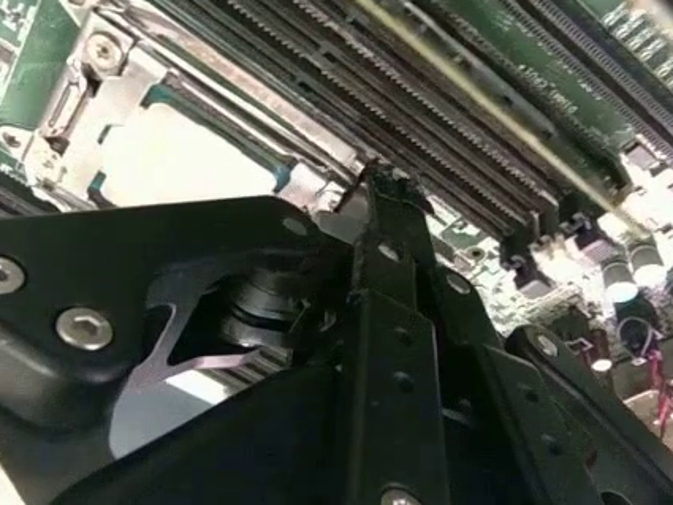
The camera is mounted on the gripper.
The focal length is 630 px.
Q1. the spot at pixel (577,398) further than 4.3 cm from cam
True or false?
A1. True.

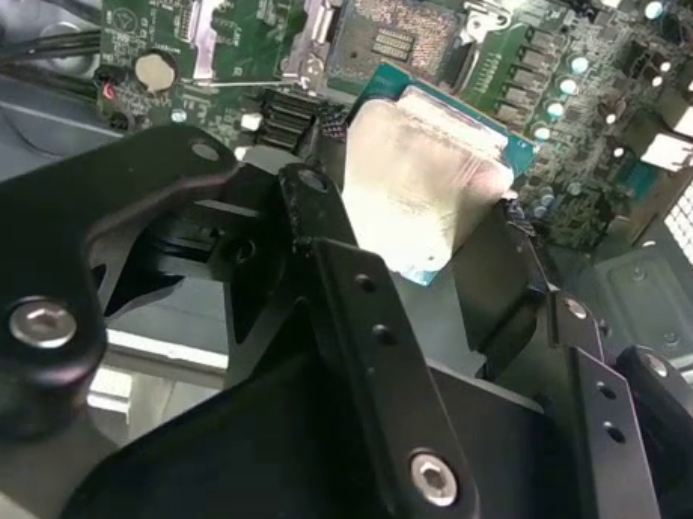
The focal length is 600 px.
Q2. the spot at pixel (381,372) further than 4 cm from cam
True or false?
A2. True.

